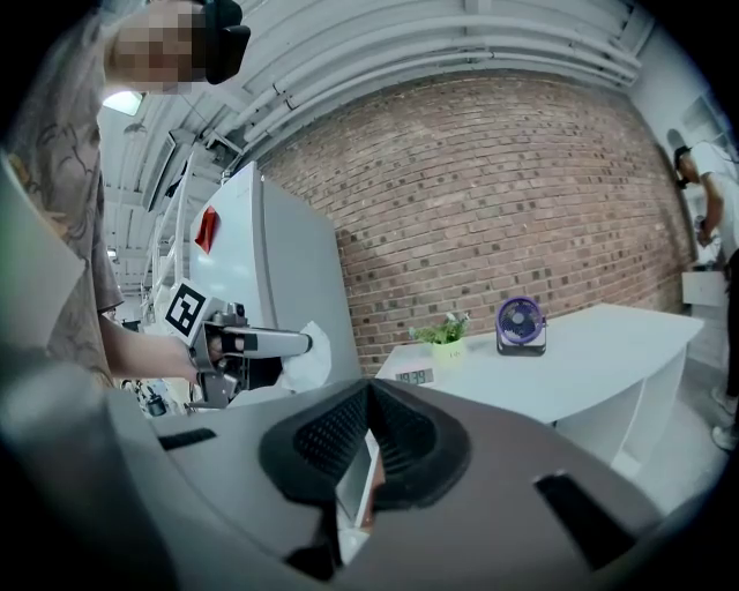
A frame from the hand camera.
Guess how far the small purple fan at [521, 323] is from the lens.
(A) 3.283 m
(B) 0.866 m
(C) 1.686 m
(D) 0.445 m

D

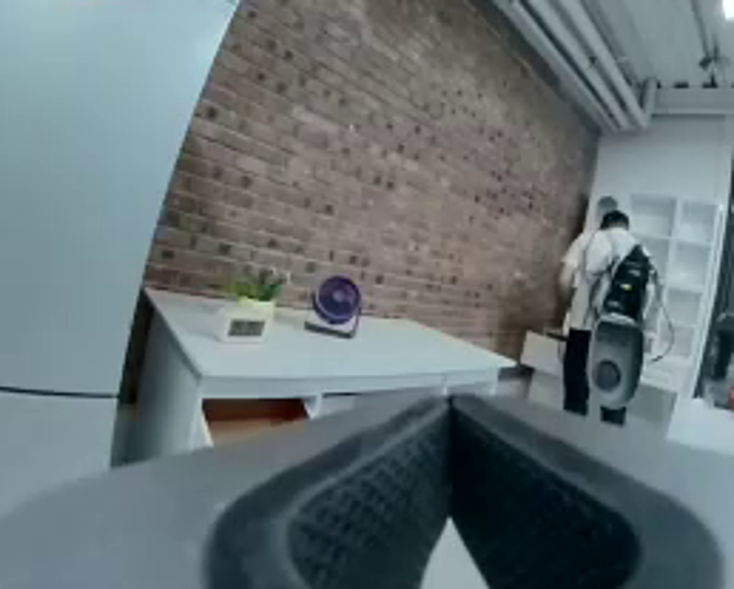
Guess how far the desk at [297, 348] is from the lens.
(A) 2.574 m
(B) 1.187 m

B

